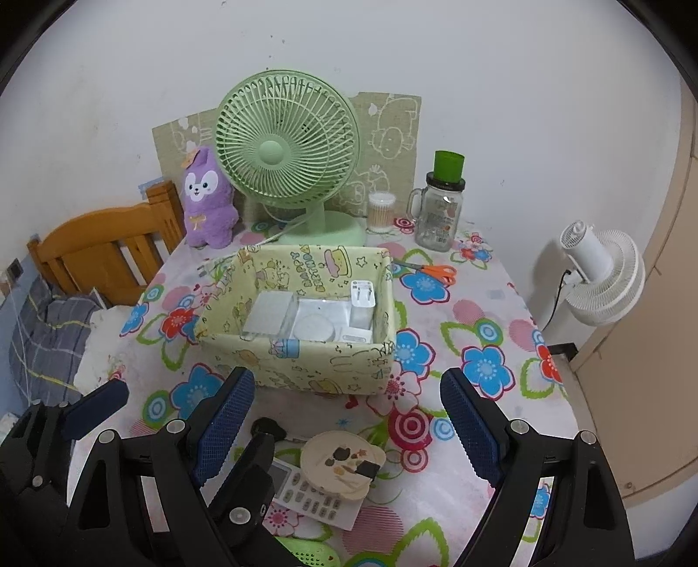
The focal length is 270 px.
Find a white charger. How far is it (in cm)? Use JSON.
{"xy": [363, 303], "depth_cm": 31.4}
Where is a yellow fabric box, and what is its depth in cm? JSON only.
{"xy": [306, 358], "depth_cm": 23.5}
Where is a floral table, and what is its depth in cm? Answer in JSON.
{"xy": [480, 314], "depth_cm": 37.8}
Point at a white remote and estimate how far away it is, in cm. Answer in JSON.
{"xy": [314, 497], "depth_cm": 19.6}
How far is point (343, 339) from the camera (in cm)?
31.0
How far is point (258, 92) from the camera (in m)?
0.245
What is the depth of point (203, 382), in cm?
30.0
